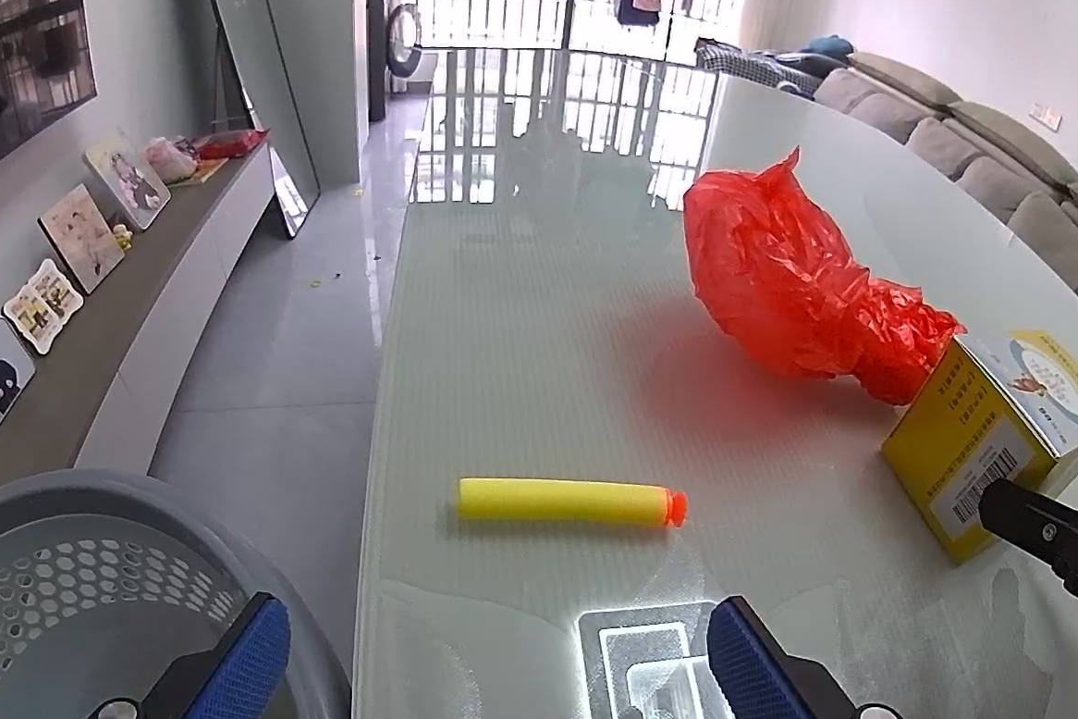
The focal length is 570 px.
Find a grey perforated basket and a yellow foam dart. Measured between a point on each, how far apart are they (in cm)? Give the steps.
Grey perforated basket: at (65, 588), depth ≈ 22.2 cm
Yellow foam dart: at (481, 496), depth ≈ 16.5 cm
Offset in the image plane ≈ 22.6 cm
Depth offset = 22.2 − 16.5 = 5.7 cm
Total distance = √(offset in the image plane² + depth offset²) = √(22.6² + 5.7²) = 23.3 cm
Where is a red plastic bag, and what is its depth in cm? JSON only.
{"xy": [778, 278], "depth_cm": 16.7}
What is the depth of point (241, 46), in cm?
132.7
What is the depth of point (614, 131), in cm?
46.6
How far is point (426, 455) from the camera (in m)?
0.19
